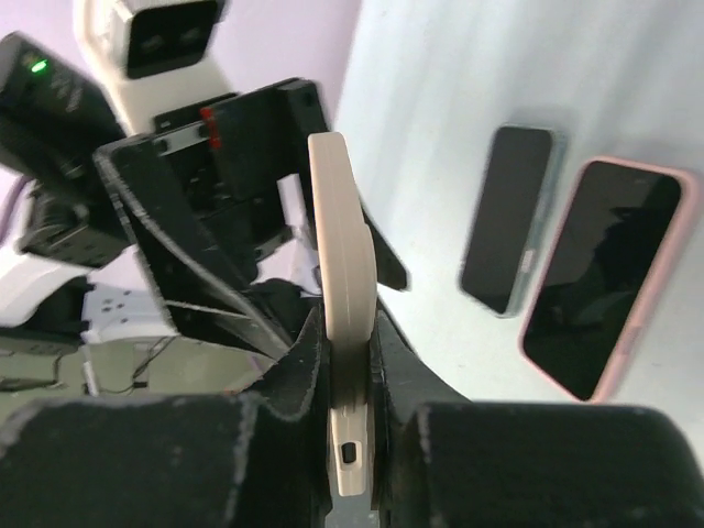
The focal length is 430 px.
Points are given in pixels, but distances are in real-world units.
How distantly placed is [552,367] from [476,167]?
192 mm

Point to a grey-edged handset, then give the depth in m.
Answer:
(506, 220), 0.344 m

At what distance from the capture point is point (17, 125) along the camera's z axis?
0.697 ft

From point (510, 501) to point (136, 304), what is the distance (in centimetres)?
55.5

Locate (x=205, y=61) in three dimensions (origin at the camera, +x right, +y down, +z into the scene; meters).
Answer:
(-0.075, -0.102, 0.211)

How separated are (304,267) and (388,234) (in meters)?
0.370

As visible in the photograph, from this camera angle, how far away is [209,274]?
7.23 inches

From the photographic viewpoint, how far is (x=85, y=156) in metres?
0.236

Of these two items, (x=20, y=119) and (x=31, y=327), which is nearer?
(x=20, y=119)

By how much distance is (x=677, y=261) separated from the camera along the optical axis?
233mm

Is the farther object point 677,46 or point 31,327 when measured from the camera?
point 31,327

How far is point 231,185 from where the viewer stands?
0.227 metres

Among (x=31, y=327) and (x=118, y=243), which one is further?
(x=31, y=327)

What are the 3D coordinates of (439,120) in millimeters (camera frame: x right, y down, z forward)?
(88, -156, 457)

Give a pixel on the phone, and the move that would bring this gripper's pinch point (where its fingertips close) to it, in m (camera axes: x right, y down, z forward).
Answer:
[334, 220], offset (-0.004, -0.029, -0.038)

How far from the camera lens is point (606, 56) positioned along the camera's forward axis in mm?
279

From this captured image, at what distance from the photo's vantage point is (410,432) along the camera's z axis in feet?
0.146

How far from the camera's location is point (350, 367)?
11.7 cm

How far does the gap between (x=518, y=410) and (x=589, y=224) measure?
0.911ft
